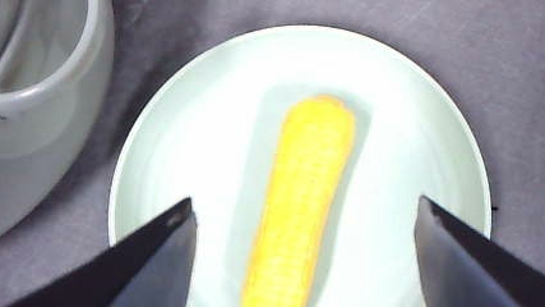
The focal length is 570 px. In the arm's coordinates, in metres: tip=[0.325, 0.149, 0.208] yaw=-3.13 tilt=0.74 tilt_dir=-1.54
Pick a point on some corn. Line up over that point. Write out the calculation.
Corn: pixel (299, 216)
Spot straight below the gripper: (308, 269)
Error right in the image: about -0.006 m
Error up in the image: about 0.025 m
Image right, in the arm's axes = (cos(yaw), sin(yaw)) = (cos(-3.13), sin(-3.13)) = (-1.000, -0.012)
Image up, in the arm's axes = (-sin(yaw), cos(yaw)) = (0.012, -1.000)
Move = error right * image right + error up * image up = -0.006 * (-1.000, -0.012) + 0.025 * (0.012, -1.000) = (0.006, -0.025) m
New position = tip + move = (0.325, 0.149) + (0.006, -0.025) = (0.331, 0.124) m
Distance to move = sqrt(0.006^2 + (-0.025)^2) = 0.026 m
Lined up already (within 0.02 m)? 0.026 >= 0.02, so no
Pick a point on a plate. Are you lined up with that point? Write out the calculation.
Plate: pixel (437, 140)
Spot straight below the gripper: (308, 269)
Error right in the image: about 0.071 m
Error up in the image: about 0.072 m
Image right, in the arm's axes = (cos(yaw), sin(yaw)) = (cos(-3.13), sin(-3.13)) = (-1.000, -0.012)
Image up, in the arm's axes = (-sin(yaw), cos(yaw)) = (0.012, -1.000)
Move = error right * image right + error up * image up = 0.071 * (-1.000, -0.012) + 0.072 * (0.012, -1.000) = (-0.070, -0.073) m
New position = tip + move = (0.325, 0.149) + (-0.070, -0.073) = (0.255, 0.076) m
Distance to move = sqrt((-0.070)^2 + (-0.073)^2) = 0.101 m
Lined up (within 0.02 m)? 0.101 >= 0.02, so no
